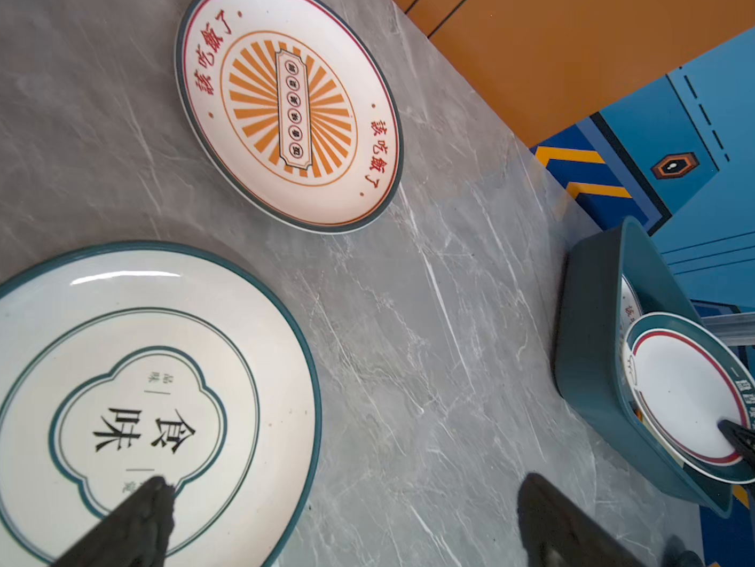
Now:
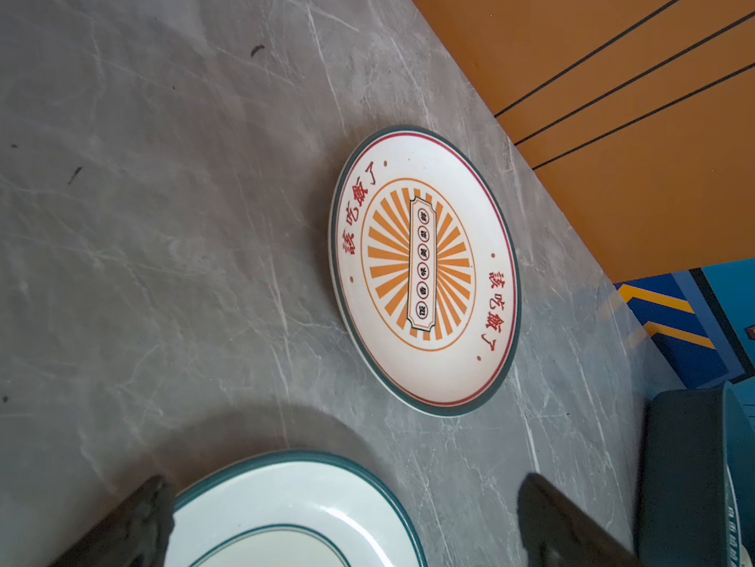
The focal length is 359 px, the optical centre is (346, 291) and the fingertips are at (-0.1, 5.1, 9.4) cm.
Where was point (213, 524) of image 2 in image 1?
[89, 297]
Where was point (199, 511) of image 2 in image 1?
[72, 282]
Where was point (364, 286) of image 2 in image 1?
[228, 125]
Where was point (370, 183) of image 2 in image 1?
[224, 31]
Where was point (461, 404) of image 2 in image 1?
[342, 225]
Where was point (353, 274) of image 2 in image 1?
[213, 111]
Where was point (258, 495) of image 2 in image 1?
[132, 278]
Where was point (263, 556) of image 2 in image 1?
[147, 330]
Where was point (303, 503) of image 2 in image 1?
[181, 290]
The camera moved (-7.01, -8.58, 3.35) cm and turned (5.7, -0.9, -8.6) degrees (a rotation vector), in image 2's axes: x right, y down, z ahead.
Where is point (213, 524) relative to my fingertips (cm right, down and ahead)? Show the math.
Same point in image 1: (89, 297)
Lens distortion: small
Without the rotation = (89, 297) rotated by (-5.7, 0.9, 8.6) degrees = (96, 295)
Parallax in y = 295 - 524 = -229 px
Pixels from centre = 295 - 291 = 4 px
Depth = (focal length * move down - pixels from centre * move ahead) / parallax = (359 * (-8.58) - 4 * 3.35) / (-229) = (-3080.22 - 13.4) / (-229) = -3093.62 / (-229) = 13.5 cm
Right of the camera ~ -5.0 cm
Down from the camera ~ 8.2 cm
From the fingertips = (right, down, depth) - fingertips = (-5.0, 8.2, 13.5) - (-0.1, 5.1, 9.4) = (-4.9, 3.1, 4.1) cm
Between the fingers? no
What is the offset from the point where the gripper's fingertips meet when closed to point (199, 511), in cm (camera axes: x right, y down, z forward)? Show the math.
Same point in image 1: (72, 282)
Lens distortion: small
Without the rotation = (72, 282) rotated by (-5.7, 0.9, 8.6) degrees = (83, 278)
Parallax in y = 278 - 511 = -233 px
Pixels from centre = 278 - 291 = -13 px
Depth = (focal length * move down - pixels from centre * move ahead) / parallax = (359 * (-8.58) - (-13) * 3.35) / (-233) = (-3080.22 - (-43.55)) / (-233) = -3036.67 / (-233) = 13.0 cm
Right of the camera ~ -5.3 cm
Down from the camera ~ 7.4 cm
From the fingertips = (right, down, depth) - fingertips = (-5.3, 7.4, 13.0) - (-0.1, 5.1, 9.4) = (-5.2, 2.3, 3.6) cm
Between the fingers? no
